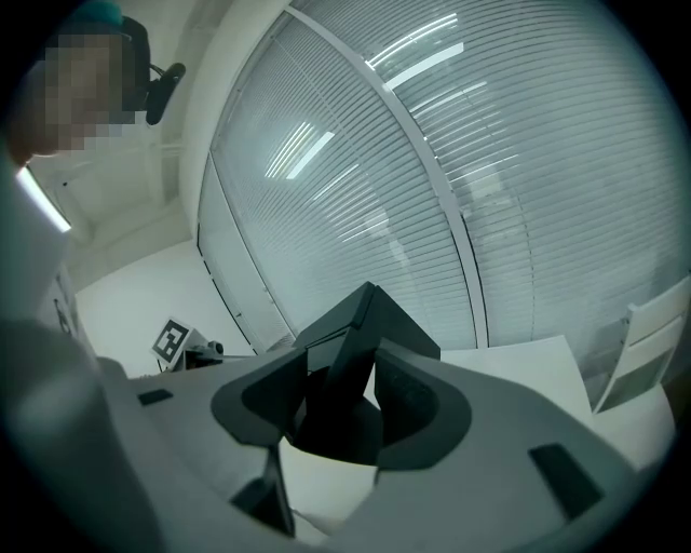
- Need depth of the point at (434, 171) from the camera.
- 31.3 cm
- From where this photo was taken, how far away is the point at (366, 245)?
- 53.7 cm
- Which one is more in the foreground, the point at (260, 287) or the point at (276, 165)?
- the point at (276, 165)
- how far is the point at (260, 287) from the point at (217, 254) in real life
- 93.0 cm
